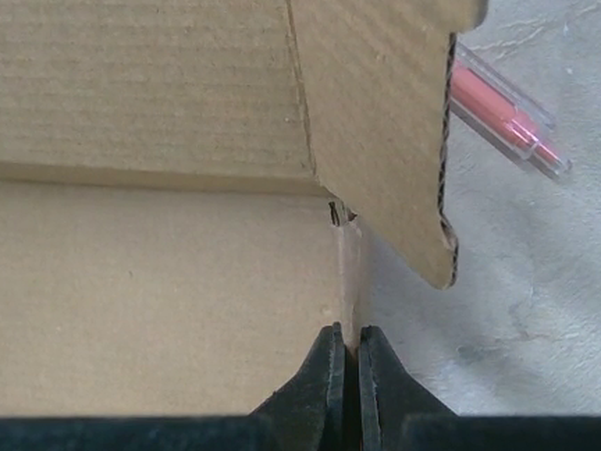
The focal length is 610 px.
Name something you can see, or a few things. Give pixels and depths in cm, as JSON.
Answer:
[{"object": "pink pen", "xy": [504, 119], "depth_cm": 17.3}]

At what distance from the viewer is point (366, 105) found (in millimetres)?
94

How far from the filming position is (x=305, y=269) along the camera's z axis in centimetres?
18.3

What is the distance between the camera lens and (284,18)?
11.6 cm

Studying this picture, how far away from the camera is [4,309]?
0.210 metres

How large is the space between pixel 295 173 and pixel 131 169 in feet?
0.132

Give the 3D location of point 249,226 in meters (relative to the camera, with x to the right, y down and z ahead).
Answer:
(-0.015, 0.000, 0.186)

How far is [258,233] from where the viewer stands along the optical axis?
18.5cm

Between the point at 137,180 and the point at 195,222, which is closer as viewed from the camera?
the point at 137,180

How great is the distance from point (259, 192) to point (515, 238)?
3.10 inches

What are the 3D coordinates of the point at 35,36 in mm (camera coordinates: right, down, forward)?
(-56, -40, 134)

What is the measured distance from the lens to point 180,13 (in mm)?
122

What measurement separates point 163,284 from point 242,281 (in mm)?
27

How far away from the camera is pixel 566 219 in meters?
0.174

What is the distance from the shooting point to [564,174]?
0.566 ft

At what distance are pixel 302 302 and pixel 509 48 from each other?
9.9 centimetres

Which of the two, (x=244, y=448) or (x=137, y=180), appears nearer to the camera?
(x=244, y=448)

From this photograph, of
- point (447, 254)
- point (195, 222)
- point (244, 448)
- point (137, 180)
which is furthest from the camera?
point (195, 222)
